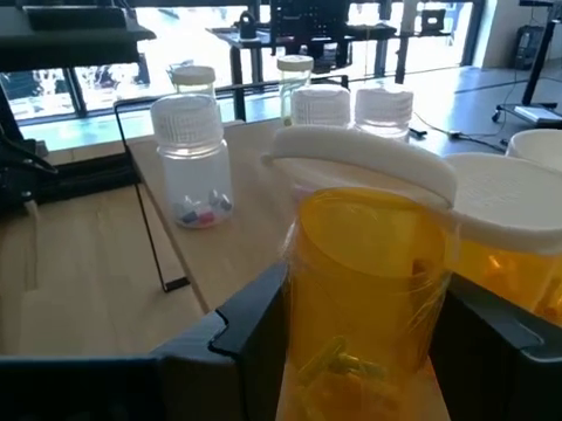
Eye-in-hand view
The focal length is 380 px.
is the camera less than 5cm away from the translucent orange white-capped pill bottle at (363,275)
Reply YES or NO. Answer: NO
quick q: the spot at (212,308) under 20cm from the cam? Reply YES or NO. Answer: YES
What is the distance between the spot at (486,195) and the translucent orange white-capped pill bottle at (363,275), measured point to point (cm)? Answer: 4.5cm
what's the real distance the spot at (253,64) to the spot at (512,92)
I need it in cm. Answer: 272.1cm
Distance, the spot at (238,36) to the spot at (485,358) (cm)? Answer: 239.5cm
